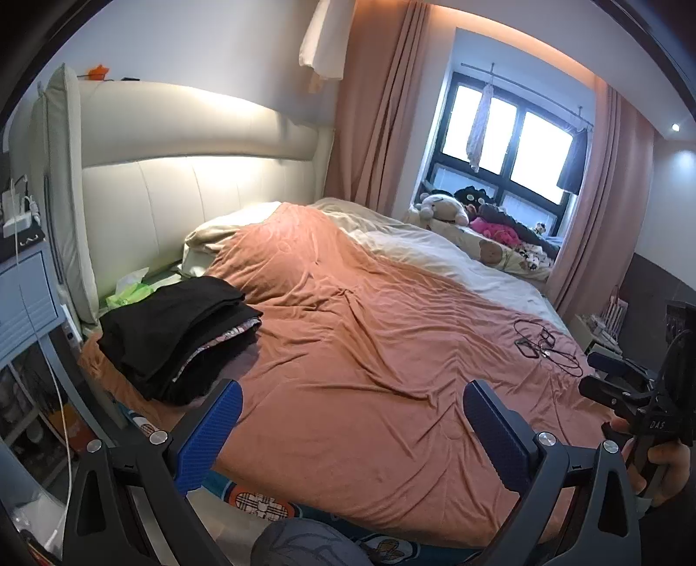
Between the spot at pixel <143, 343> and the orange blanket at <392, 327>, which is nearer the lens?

The spot at pixel <143, 343>

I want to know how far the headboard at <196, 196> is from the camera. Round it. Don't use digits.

Seventy-six centimetres

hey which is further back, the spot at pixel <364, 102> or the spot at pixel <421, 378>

The spot at pixel <364, 102>

